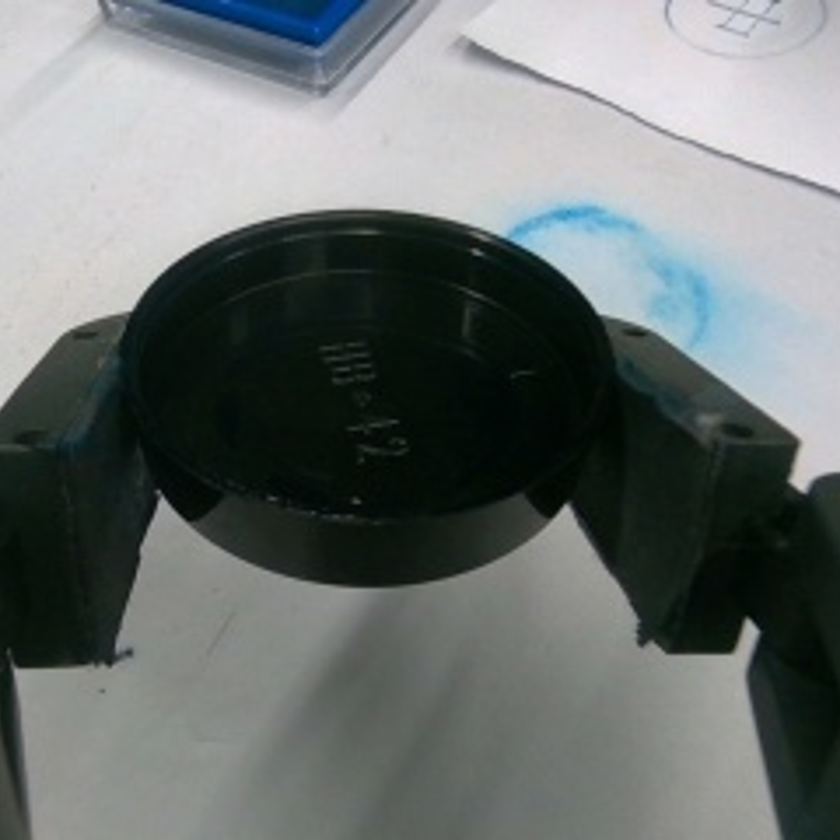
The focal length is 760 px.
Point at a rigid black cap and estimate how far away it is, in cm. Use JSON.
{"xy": [369, 393], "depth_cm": 9.1}
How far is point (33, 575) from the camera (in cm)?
7.1
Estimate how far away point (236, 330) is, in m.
0.094
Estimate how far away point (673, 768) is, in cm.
11.8
